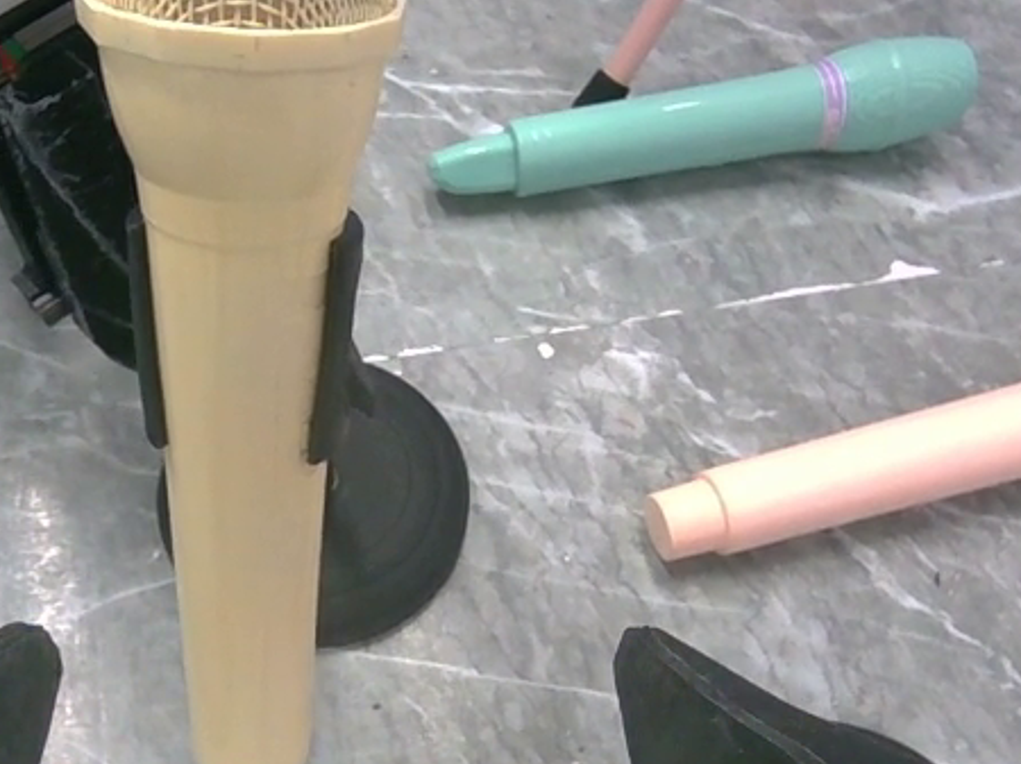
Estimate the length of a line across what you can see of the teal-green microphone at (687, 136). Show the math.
Real span ≈ 23.1 cm
Endpoints: (445, 190), (977, 73)
Span in pixels = √((977 - 445)² + (190 - 73)²) = 545 px
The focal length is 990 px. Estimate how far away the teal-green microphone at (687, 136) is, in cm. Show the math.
Depth = focal length × real span / span in pixels = 990 × 23.1 / 545 = 42.0 cm
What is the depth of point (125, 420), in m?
0.389
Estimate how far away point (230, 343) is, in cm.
17.3
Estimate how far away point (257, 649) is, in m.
0.224
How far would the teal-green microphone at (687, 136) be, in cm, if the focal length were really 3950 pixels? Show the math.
Depth = focal length × real span / span in pixels = 3950 × 23.1 / 545 = 167.4 cm
